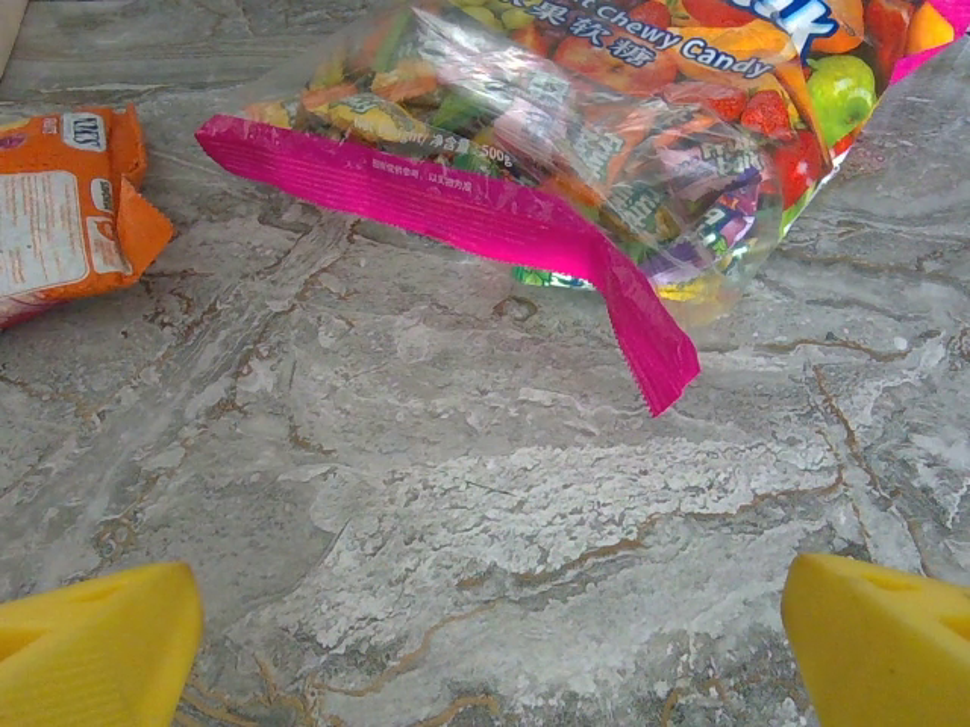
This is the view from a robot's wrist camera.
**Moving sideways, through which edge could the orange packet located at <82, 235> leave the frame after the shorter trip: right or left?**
left

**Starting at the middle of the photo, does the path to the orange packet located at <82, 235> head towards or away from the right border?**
away from

